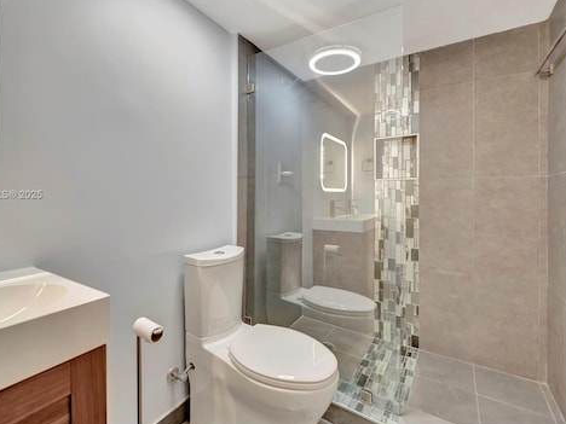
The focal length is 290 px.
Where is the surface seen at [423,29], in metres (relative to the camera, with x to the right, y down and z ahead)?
(0.89, -1.16, 1.79)

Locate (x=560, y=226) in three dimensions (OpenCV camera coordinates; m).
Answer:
(1.49, 0.07, 1.61)

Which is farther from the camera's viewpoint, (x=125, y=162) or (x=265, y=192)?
(x=265, y=192)

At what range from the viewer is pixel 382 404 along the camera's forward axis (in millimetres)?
1581

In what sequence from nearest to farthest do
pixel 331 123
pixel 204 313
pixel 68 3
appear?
pixel 68 3, pixel 204 313, pixel 331 123

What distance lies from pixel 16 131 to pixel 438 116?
233 cm

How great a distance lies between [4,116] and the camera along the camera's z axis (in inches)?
36.1

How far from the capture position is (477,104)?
1934 mm

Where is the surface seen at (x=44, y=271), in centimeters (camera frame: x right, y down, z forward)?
(-83, 20, 99)

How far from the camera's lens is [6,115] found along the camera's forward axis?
92 centimetres

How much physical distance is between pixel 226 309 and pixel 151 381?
1.56 feet

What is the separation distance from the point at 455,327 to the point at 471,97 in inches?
62.4

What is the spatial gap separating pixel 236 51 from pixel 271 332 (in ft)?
5.72

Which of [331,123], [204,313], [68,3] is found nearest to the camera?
[68,3]

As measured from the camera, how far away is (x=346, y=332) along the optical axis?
6.05 ft

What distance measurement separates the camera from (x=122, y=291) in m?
1.29

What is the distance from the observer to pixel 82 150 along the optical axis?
3.70 ft

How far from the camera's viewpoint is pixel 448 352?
6.99 ft

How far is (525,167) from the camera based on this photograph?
1849 millimetres

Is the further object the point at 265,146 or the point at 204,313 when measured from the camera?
the point at 265,146

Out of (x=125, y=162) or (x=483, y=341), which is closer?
(x=125, y=162)

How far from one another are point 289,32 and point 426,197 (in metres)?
1.48

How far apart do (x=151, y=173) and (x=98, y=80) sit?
1.47ft
